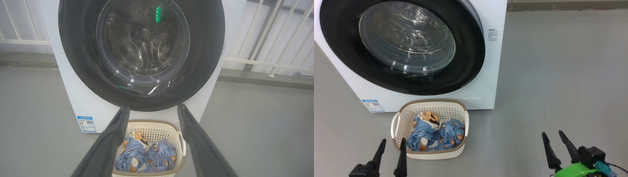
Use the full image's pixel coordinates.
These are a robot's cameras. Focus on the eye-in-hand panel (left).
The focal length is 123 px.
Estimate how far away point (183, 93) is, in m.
0.444
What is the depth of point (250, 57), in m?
1.324
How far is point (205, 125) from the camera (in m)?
0.739
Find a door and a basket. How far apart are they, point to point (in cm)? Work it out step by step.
Door: pixel (206, 61), depth ≈ 38.6 cm
Basket: pixel (157, 122), depth ≈ 56.2 cm
Offset across the image ≈ 29.1 cm
Depth offset = 56.2 - 38.6 = 17.6 cm
Total distance = sqrt(offset across the image^2 + depth offset^2) = sqrt(29.1^2 + 17.6^2) = 34.0 cm
